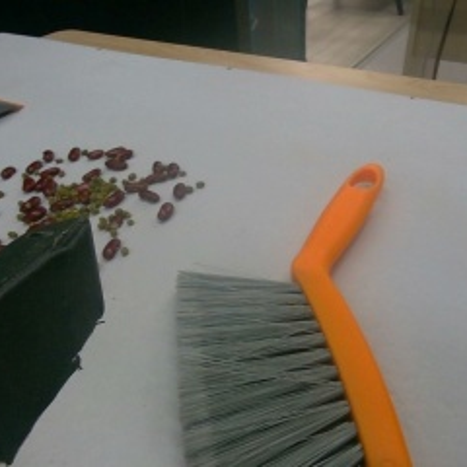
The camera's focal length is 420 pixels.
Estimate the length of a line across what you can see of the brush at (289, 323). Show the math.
True size ≈ 8.2 cm
Edges: (177, 334), (353, 318)
Apparent size = √((353 − 177)² + (334 − 318)²) = 177 px
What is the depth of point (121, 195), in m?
0.29
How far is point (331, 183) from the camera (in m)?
0.29
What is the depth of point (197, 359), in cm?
18.8
